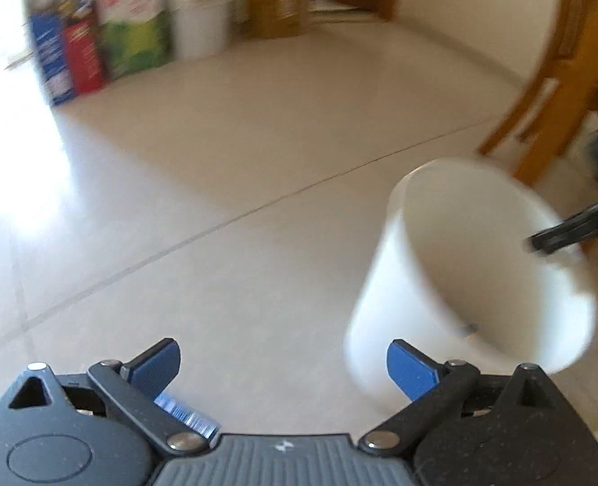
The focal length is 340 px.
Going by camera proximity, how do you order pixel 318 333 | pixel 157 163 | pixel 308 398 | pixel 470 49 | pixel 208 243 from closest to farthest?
pixel 308 398 → pixel 318 333 → pixel 208 243 → pixel 157 163 → pixel 470 49

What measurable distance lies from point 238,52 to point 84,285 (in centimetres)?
108.2

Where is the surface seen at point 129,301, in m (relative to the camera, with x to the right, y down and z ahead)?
(-0.266, 0.089, 0.474)

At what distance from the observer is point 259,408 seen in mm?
397

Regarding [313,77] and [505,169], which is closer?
[505,169]

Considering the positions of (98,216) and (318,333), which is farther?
(98,216)

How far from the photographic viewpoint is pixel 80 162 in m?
0.68

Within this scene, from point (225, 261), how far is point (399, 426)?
500 mm

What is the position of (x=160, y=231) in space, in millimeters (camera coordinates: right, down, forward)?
(-247, -22, 568)

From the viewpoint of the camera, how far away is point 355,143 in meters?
0.81

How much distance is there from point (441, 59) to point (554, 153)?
3.978ft

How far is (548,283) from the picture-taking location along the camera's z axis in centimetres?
32.2

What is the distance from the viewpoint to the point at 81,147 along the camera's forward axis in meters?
0.71

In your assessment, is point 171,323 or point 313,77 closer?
point 171,323

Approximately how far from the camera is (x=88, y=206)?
58.9cm

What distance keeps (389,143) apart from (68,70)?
3.410ft

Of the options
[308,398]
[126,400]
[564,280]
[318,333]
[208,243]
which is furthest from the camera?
[208,243]

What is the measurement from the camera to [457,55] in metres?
1.66

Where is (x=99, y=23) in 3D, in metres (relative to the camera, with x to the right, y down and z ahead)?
(-0.644, -0.745, 0.790)

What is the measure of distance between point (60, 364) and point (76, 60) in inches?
37.78

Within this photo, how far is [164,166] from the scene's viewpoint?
681 mm

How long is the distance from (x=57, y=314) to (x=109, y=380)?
504 mm

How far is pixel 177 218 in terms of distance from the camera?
0.59 metres
